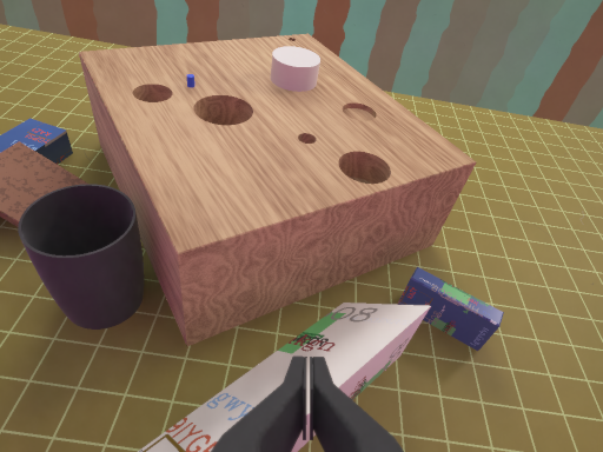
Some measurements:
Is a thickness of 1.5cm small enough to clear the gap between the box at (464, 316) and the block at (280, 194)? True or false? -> True.
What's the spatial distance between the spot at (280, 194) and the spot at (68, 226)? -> Around 11.6cm.
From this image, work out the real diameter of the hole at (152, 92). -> Around 2.4cm.
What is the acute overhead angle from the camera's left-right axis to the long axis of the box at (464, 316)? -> Around 32 deg.
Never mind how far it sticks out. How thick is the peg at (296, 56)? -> Around 3.4cm.
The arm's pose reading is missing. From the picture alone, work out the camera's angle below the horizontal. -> Around 44 deg.
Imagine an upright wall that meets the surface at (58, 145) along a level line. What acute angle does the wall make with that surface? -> Around 1 deg.
